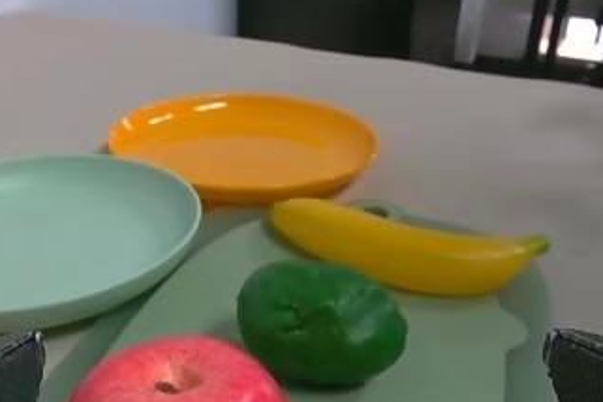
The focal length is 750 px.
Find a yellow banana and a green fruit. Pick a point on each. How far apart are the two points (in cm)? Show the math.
Yellow banana: at (414, 260), depth ≈ 38.1 cm
Green fruit: at (324, 325), depth ≈ 29.8 cm
Gap across the image ≈ 6.4 cm
Depth gap = 38.1 − 29.8 = 8.3 cm
Distance = √(gap across the image² + depth gap²) = √(6.4² + 8.3²) = 10.5 cm
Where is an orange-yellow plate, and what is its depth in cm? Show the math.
Location: (248, 149)
Edges: (109, 148), (376, 148)
Apparent span = 376 − 109 = 267 px
Real span ≈ 18.9 cm
Depth = focal length × real span ÷ apparent span = 750 × 18.9 ÷ 267 = 53.1 cm
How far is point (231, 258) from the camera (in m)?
0.416
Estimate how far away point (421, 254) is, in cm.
38.0
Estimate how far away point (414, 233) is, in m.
0.387
